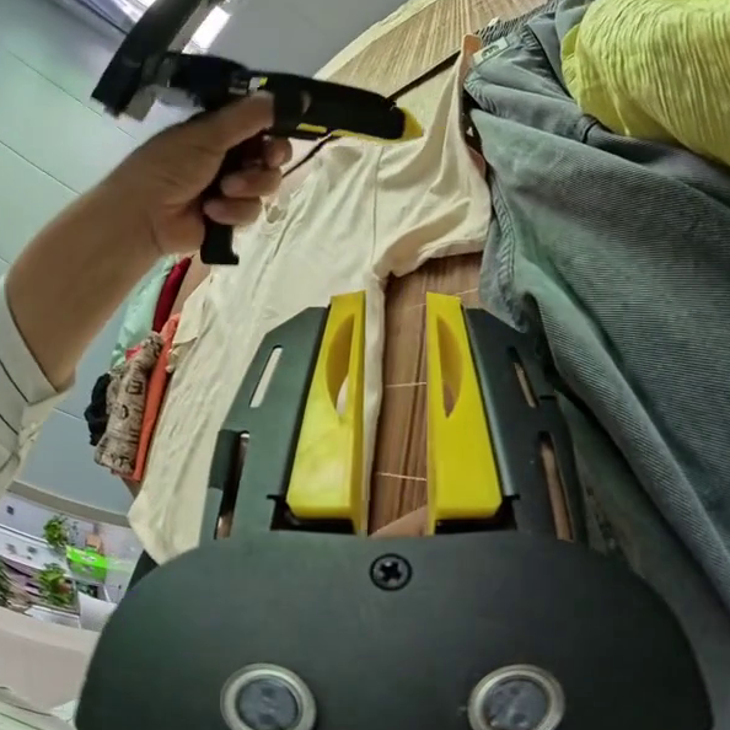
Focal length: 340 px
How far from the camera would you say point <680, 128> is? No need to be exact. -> 6 cm
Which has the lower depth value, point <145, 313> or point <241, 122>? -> point <241, 122>
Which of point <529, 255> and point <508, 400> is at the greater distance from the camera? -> point <529, 255>
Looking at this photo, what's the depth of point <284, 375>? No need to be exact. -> 9 cm
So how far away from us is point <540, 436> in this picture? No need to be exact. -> 7 cm
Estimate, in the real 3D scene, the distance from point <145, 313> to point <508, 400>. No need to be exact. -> 120 cm
